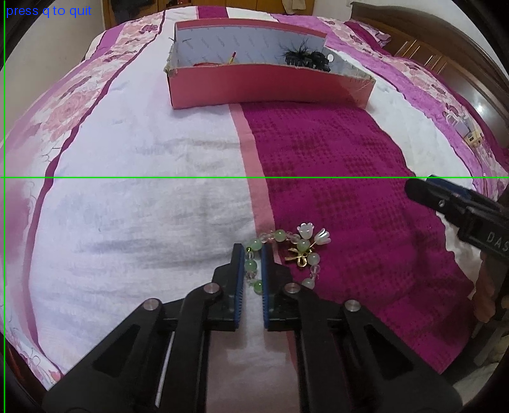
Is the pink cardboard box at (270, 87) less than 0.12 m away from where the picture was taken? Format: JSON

{"value": false}

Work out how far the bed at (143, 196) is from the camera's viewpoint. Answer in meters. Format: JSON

{"value_m": 0.114}

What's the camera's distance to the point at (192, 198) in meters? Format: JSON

{"value_m": 0.118}

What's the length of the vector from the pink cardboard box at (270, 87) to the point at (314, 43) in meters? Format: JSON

{"value_m": 0.211}

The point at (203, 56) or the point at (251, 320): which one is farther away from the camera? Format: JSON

{"value": "point at (203, 56)"}

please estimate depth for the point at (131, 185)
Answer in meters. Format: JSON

{"value_m": 0.118}

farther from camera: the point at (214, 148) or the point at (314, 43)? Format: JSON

{"value": "point at (314, 43)"}

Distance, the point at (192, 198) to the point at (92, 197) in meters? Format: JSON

{"value_m": 0.081}

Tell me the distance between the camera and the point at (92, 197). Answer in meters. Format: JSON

{"value_m": 0.109}

